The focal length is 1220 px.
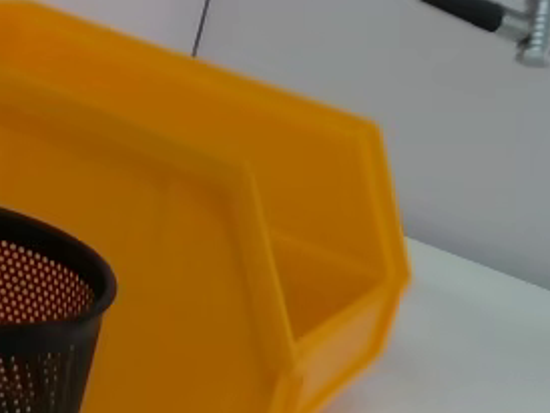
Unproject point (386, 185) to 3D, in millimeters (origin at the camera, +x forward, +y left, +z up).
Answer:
(523, -48, 9)

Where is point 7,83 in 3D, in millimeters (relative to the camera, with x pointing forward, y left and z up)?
(419, 89, 41)

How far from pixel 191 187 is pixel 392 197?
145 mm

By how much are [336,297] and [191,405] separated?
0.111m

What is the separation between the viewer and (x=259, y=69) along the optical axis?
34.45 inches

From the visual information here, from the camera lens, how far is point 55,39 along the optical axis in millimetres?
557

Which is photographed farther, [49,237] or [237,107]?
[237,107]

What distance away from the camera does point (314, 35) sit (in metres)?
0.856

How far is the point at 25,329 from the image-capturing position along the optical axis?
281 mm

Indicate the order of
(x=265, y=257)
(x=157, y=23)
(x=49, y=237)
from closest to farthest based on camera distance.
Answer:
(x=49, y=237) → (x=265, y=257) → (x=157, y=23)

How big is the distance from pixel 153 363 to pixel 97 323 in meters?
0.131

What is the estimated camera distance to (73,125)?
41.4cm

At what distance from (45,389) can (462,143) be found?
1.877 ft

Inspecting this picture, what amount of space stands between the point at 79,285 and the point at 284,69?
55.0cm

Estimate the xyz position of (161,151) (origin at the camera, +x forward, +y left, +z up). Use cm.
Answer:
(40.3, 3.7, 1.8)

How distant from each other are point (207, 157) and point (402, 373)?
0.762ft

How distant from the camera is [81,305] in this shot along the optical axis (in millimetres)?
334

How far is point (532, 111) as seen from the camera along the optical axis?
809 millimetres

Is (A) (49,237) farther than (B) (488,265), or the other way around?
(B) (488,265)

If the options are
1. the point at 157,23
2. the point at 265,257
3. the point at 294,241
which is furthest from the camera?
the point at 157,23

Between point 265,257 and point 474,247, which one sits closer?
point 265,257

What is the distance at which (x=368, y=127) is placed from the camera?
519mm

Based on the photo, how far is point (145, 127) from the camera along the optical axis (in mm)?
404
